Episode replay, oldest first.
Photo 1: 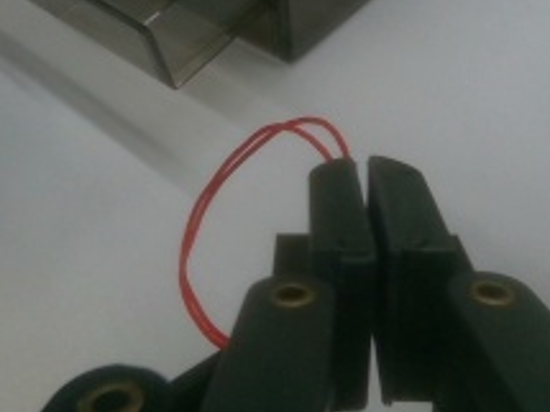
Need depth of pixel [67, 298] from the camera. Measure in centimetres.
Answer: Around 21.0 centimeters.
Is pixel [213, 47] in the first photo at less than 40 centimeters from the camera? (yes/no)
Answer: Yes.
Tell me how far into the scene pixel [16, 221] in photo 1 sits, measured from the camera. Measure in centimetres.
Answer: Around 23.1 centimeters.
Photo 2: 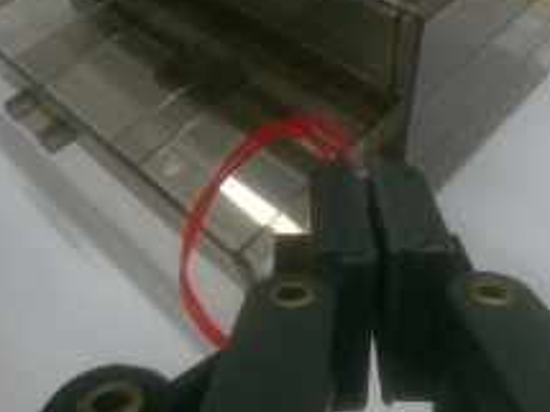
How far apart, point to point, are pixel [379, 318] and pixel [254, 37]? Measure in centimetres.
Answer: Around 14.9 centimeters.
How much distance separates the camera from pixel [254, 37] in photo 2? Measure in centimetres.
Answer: Around 20.6 centimeters.
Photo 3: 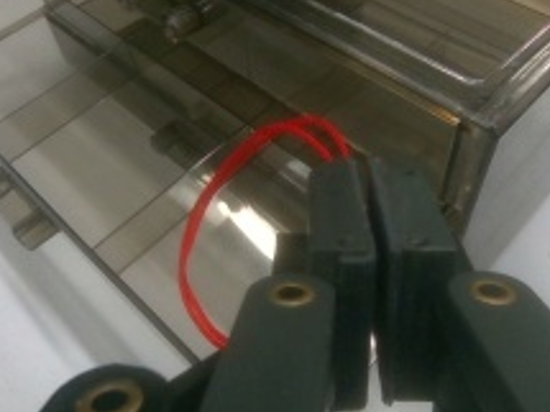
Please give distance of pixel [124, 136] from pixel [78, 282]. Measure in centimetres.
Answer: Around 7.7 centimeters.
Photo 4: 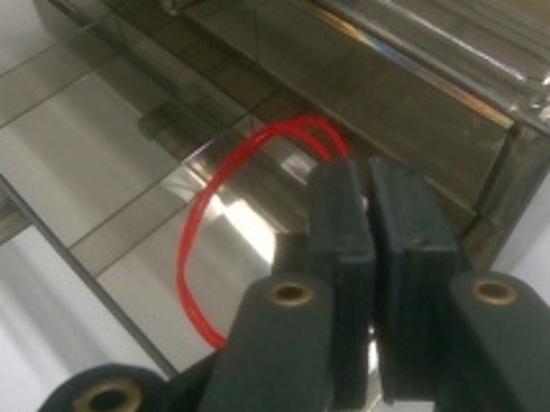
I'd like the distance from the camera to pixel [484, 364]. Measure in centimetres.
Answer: Around 6.0 centimeters.
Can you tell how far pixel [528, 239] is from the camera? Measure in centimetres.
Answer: Around 17.5 centimeters.
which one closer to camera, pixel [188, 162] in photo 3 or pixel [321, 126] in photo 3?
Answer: Pixel [321, 126] in photo 3.
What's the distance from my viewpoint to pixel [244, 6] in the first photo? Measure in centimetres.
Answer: Around 22.6 centimeters.
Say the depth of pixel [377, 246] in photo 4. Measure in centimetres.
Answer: Around 8.4 centimeters.
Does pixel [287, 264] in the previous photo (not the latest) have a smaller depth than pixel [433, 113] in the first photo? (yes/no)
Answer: Yes.
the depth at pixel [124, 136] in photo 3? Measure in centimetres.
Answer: Around 26.7 centimeters.
